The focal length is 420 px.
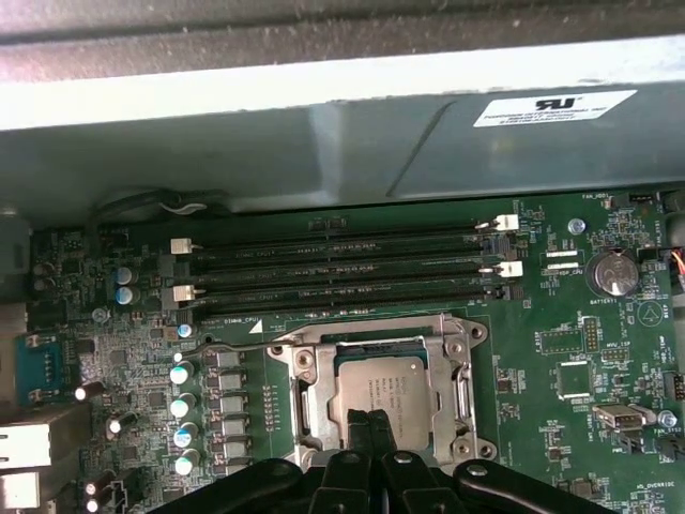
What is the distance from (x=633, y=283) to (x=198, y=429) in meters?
0.214

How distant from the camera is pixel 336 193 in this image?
0.175m

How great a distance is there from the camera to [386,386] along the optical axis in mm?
190

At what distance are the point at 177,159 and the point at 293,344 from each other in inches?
3.93

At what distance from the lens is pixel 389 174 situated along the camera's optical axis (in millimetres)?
142

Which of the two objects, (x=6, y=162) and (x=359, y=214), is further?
(x=359, y=214)

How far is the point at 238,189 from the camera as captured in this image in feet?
0.564

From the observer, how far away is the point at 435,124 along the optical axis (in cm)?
9.9

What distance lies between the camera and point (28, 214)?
165 mm

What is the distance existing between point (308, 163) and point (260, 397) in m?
0.115

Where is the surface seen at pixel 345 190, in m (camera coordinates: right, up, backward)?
(0.001, 0.028, -0.165)

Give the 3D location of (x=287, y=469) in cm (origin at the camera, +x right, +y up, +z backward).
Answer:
(-1.4, -5.1, -10.4)

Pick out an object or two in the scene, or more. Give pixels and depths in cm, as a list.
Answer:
- cover [463,377]: 19.3 cm

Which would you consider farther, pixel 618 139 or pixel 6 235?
pixel 6 235

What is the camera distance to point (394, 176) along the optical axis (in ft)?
0.481

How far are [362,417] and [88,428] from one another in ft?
0.445

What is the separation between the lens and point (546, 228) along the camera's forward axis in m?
0.202

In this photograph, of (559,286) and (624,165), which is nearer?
(624,165)
